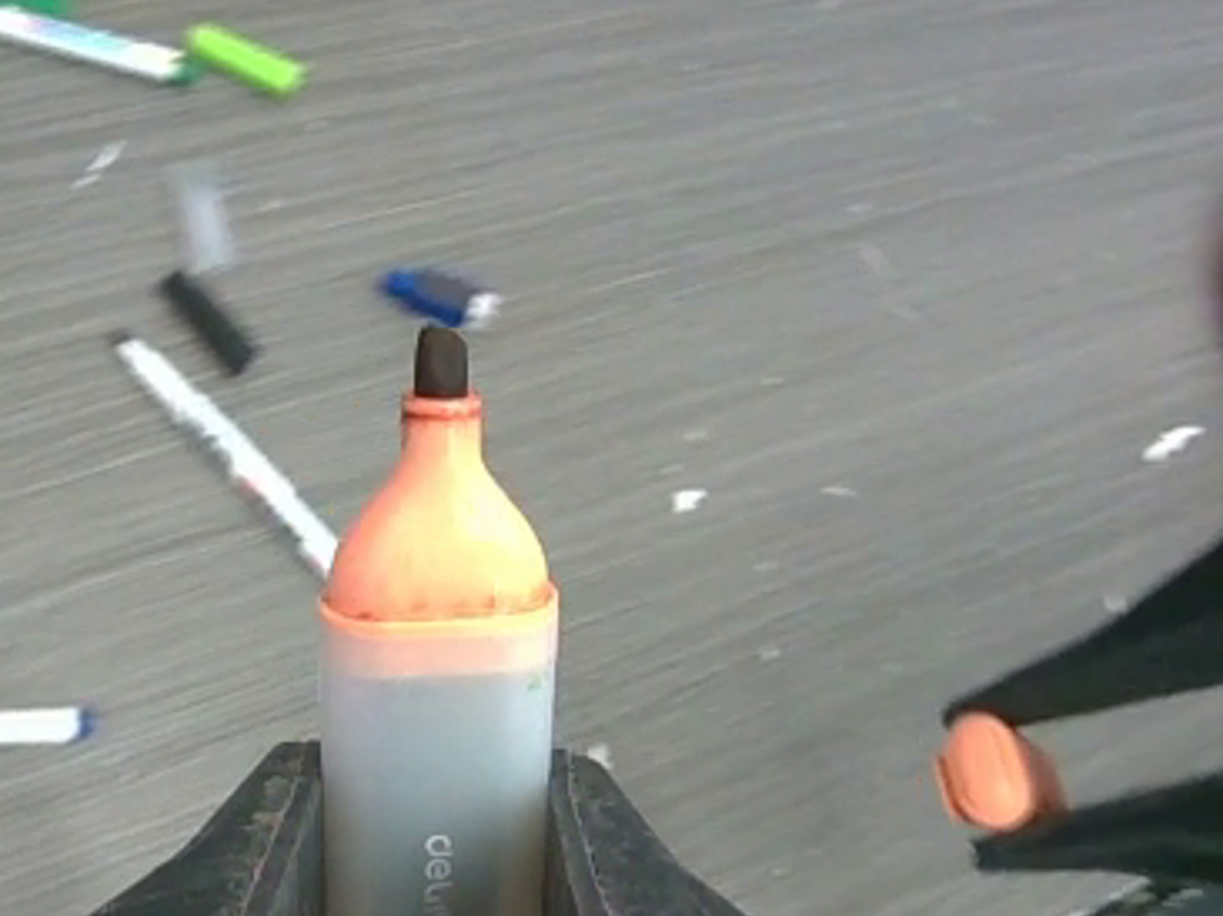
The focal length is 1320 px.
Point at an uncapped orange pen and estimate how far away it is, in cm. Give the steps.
Pixel: (436, 824)
Edges: (325, 783), (546, 783)
Span in the image = 546 - 325 = 221 px
Actual span ≈ 2.2 cm
Depth = focal length · actual span / span in the image = 1320 · 2.2 / 221 = 13.1 cm
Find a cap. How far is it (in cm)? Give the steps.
Pixel: (990, 777)
Edges: (965, 716), (1020, 827)
Span in the image = √((1020 - 965)² + (827 - 716)²) = 124 px
Actual span ≈ 2.5 cm
Depth = focal length · actual span / span in the image = 1320 · 2.5 / 124 = 26.6 cm
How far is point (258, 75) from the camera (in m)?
0.481
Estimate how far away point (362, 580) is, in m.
0.123
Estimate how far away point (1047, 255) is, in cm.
57.0
